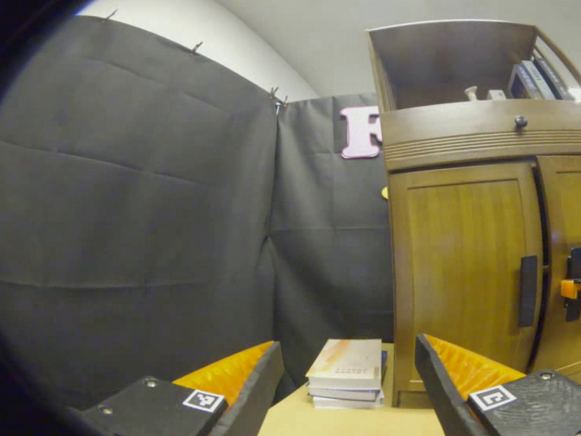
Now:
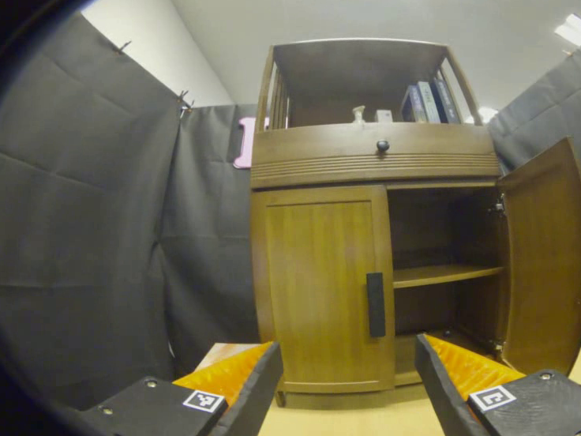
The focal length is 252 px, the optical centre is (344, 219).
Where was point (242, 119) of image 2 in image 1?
[343, 110]
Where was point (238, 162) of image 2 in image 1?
[346, 152]
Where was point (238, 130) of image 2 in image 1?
[341, 121]
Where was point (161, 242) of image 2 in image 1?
[271, 236]
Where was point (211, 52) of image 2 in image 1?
[293, 50]
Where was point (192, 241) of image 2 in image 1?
[300, 229]
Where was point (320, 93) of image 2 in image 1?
[415, 78]
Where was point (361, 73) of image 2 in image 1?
[451, 55]
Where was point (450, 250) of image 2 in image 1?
out of view
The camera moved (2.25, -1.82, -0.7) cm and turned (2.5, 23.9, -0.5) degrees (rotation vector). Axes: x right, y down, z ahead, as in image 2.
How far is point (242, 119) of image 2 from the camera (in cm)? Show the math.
Same point in image 1: (343, 110)
Lens distortion: too large to triangulate
Estimated depth ~ 136.0 cm
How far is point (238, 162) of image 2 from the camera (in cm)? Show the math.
Same point in image 1: (346, 152)
Lens distortion: too large to triangulate
Estimated depth ~ 125.6 cm
